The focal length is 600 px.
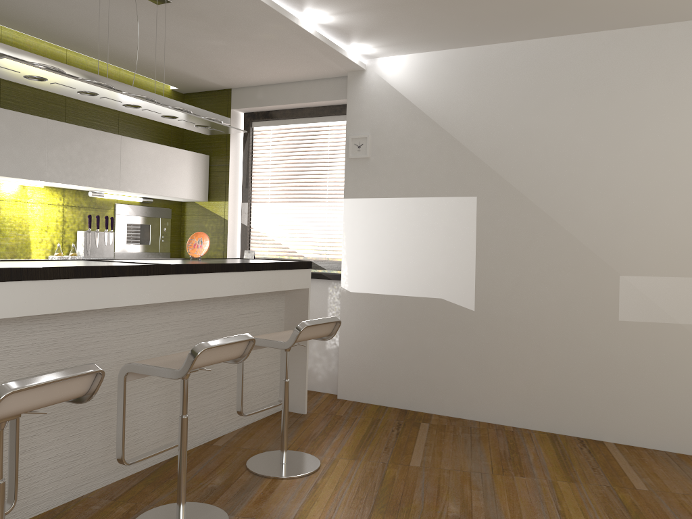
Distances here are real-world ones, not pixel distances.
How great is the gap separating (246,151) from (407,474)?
3.44 m

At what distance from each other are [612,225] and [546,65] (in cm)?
120

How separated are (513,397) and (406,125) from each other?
2.18 metres

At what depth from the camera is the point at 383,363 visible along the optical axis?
15.6 feet

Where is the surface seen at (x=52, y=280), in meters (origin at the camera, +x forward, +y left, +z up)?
(2.50, 1.22, -0.09)

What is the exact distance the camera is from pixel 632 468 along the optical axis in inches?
139

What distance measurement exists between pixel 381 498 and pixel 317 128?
12.5 metres

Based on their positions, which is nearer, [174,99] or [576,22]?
[576,22]

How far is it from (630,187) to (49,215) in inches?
163

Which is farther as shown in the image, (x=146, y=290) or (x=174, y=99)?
(x=174, y=99)

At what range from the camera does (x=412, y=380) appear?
15.2ft

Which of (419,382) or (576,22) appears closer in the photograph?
(576,22)

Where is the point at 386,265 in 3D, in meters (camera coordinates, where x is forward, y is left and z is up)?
(4.73, -0.32, -0.05)

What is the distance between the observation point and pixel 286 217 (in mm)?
5487

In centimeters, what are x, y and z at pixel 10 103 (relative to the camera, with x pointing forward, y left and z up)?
(420, 235, 110)

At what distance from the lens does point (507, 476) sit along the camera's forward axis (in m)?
3.36

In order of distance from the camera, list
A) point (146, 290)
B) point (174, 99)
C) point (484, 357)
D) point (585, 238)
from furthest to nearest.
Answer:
point (174, 99) > point (484, 357) > point (585, 238) > point (146, 290)

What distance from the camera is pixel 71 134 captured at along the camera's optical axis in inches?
168

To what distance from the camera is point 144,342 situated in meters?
3.25

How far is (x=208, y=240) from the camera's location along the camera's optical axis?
13.2 feet

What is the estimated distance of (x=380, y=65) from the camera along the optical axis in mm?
4734

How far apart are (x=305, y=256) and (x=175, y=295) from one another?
2314 mm

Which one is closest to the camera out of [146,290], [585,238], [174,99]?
[146,290]
